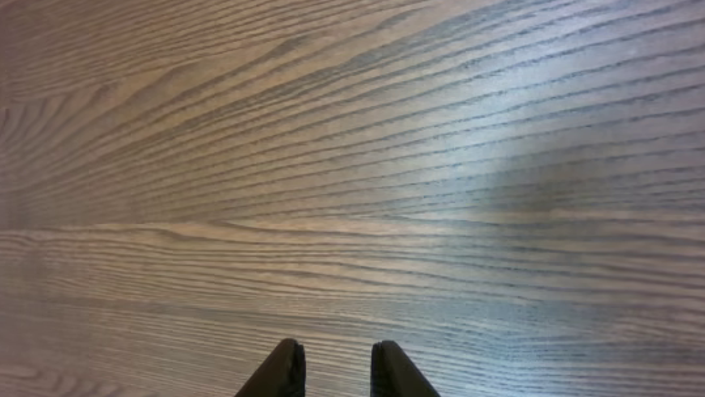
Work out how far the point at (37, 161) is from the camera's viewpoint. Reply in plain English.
From the viewpoint of this photo, the point at (37, 161) is 39.9 cm away.
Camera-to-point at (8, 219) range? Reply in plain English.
From the viewpoint of this photo, the point at (8, 219) is 43.4 cm away.
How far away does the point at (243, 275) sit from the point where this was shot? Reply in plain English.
The point at (243, 275) appears at a camera distance of 32.5 cm.
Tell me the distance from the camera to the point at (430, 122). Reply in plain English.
The point at (430, 122) appears at a camera distance of 25.3 cm.
